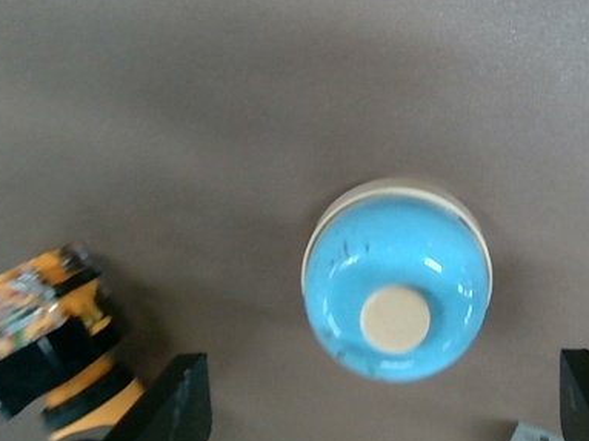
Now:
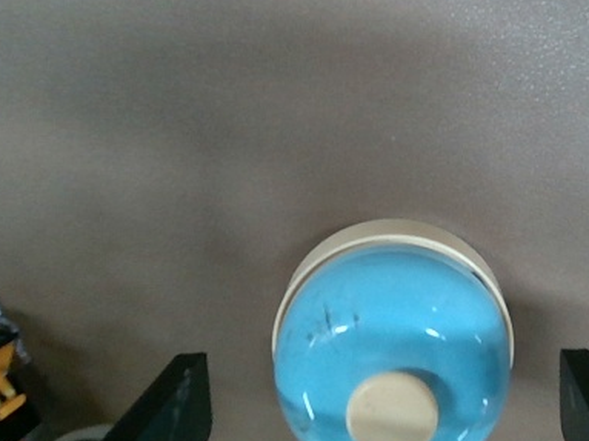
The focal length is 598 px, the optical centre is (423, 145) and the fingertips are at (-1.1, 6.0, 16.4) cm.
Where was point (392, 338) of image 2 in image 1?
[395, 262]
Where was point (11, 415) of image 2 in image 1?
[100, 332]
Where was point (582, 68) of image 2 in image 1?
[545, 55]
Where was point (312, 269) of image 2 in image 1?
[333, 216]
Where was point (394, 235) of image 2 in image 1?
[397, 188]
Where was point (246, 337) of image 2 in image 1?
[280, 274]
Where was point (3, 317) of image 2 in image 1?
[89, 259]
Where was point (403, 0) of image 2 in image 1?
[401, 4]
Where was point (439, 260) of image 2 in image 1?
[432, 207]
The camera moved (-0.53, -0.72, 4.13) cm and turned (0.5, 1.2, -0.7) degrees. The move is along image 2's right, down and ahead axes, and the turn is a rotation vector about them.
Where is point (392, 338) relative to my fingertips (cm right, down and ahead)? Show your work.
Same point in image 1: (395, 262)
Lens distortion: small
With the camera's turn undone = (395, 262) rotated by (-0.5, -1.2, 0.7) degrees = (381, 267)
Shift in y = 267 - 338 = -71 px
Pixels from centre = 267 - 145 = 122 px
Depth = (focal length * move down - pixels from centre * move ahead) / shift = (598 * (-0.72) - 122 * 4.13) / (-71) = (-430.56 - 503.86) / (-71) = -934.42 / (-71) = 13.2 cm
Right of the camera = (x - centre x) * depth / focal length = (392 - 423) * 13.2 / 598 = -0.7 cm
Down from the camera = (y - centre y) * depth / focal length = (338 - 145) * 13.2 / 598 = 4.3 cm
Offset = (right, down, depth) - fingertips = (-0.7, 4.3, 13.2) - (-1.1, 6.0, 16.4) = (0.4, -1.7, -3.2) cm
Is that point where the fingertips would close? no
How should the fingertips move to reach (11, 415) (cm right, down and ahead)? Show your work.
Same point in image 1: (100, 332)
Lens distortion: small
With the camera's turn undone = (100, 332) rotated by (-0.5, -1.2, 0.7) degrees = (80, 336)
Shift in y = 336 - 415 = -79 px
Pixels from centre = 336 - 145 = 191 px
Depth = (focal length * move down - pixels from centre * move ahead) / shift = (598 * (-0.72) - 191 * 4.13) / (-79) = (-430.56 - 788.83) / (-79) = -1219.39 / (-79) = 15.4 cm
Right of the camera ≈ -10.8 cm
Down from the camera ≈ 7.1 cm
Offset = (right, down, depth) - fingertips = (-10.8, 7.1, 15.4) - (-1.1, 6.0, 16.4) = (-9.7, 1.1, -1.0) cm
Is that point where the fingertips would close? no
